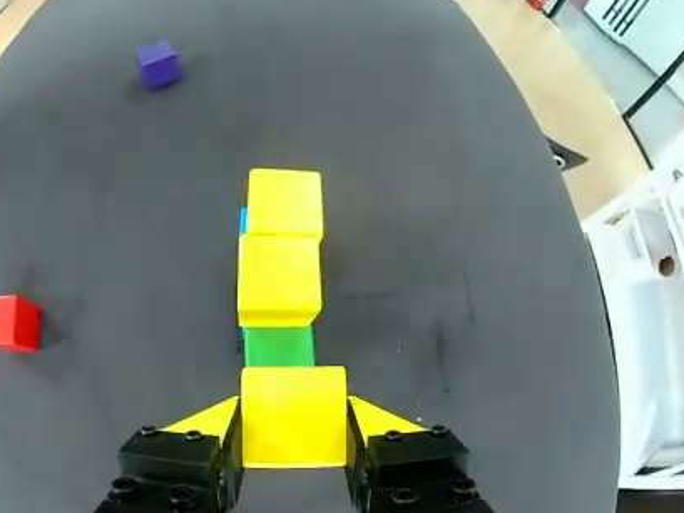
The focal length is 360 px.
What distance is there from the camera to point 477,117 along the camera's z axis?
0.337 meters

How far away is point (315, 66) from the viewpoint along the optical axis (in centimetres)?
30.7

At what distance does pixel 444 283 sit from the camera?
0.248 metres

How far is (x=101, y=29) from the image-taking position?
0.909ft

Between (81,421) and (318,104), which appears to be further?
(318,104)

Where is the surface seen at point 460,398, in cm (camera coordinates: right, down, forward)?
(8.3, 9.5, 21.8)

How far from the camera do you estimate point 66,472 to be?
0.135m

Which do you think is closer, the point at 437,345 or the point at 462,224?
the point at 437,345

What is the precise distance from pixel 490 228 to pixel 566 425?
7.21 inches

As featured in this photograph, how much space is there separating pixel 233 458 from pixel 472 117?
1.192 feet

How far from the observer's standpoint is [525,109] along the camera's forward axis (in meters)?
0.380

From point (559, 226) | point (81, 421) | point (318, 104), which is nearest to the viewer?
point (81, 421)

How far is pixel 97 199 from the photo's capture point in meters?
0.207

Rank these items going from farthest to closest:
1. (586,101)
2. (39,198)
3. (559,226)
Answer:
1. (586,101)
2. (559,226)
3. (39,198)

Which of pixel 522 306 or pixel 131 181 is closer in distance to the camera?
pixel 131 181

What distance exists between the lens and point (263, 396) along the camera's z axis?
100mm

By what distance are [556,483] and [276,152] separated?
354 mm

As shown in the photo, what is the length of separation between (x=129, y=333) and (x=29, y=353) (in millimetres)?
80

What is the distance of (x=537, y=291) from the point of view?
10.61 inches

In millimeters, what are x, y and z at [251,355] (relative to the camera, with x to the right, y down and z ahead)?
(-35, 39, 131)

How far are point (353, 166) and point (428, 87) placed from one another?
0.502 ft

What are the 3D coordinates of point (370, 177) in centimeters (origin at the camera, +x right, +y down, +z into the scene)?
(2.2, -6.0, 26.7)

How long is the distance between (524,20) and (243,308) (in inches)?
144.17
